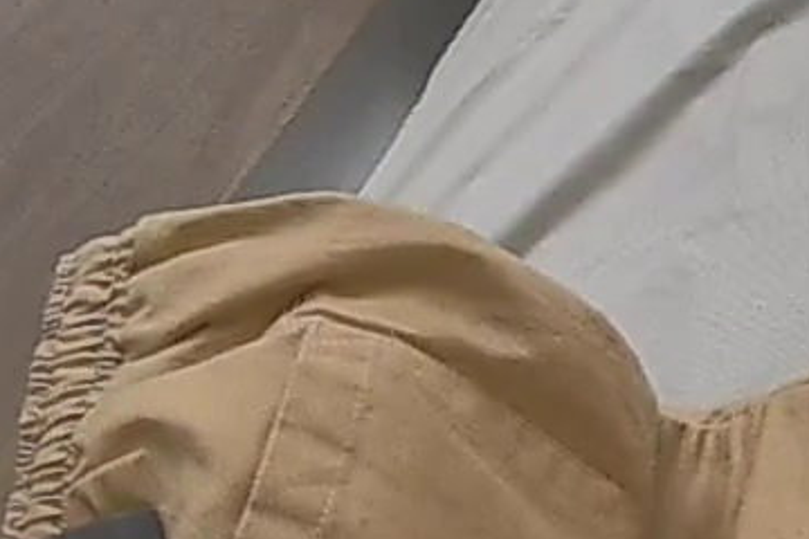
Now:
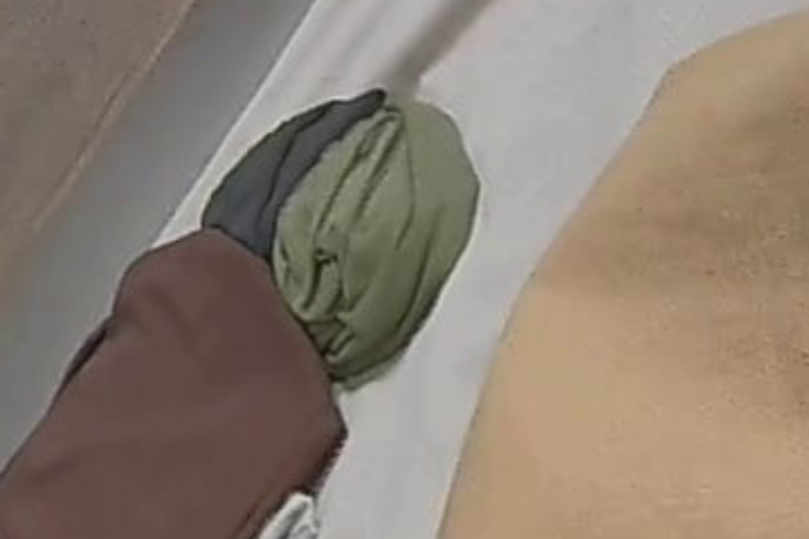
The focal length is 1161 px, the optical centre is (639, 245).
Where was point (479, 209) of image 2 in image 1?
hidden
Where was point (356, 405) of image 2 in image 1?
out of view
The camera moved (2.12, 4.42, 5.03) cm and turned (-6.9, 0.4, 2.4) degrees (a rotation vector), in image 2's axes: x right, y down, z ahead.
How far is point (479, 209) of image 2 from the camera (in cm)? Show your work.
Same point in image 1: hidden, so can't triangulate
Depth ≈ 47.4 cm
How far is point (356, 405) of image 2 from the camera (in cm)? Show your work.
Same point in image 1: out of view, so can't triangulate
Depth ≈ 46.5 cm
